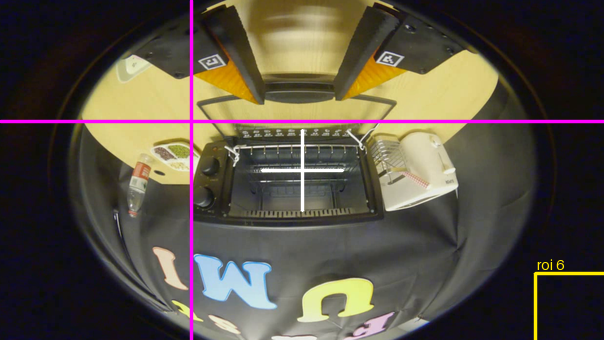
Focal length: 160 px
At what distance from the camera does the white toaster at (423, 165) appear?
10.6 inches
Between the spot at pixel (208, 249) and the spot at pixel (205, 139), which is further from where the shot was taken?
the spot at pixel (208, 249)
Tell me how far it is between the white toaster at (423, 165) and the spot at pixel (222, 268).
30.8 inches
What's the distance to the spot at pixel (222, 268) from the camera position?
17.8 inches
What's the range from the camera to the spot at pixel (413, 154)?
11.6 inches
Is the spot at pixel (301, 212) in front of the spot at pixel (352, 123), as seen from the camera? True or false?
true
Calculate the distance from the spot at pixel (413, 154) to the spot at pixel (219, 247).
29.1 inches
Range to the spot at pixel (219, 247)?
19.2 inches
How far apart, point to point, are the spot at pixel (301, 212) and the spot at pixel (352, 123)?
8.6 inches
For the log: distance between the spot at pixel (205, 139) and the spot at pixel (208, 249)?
20.2 inches
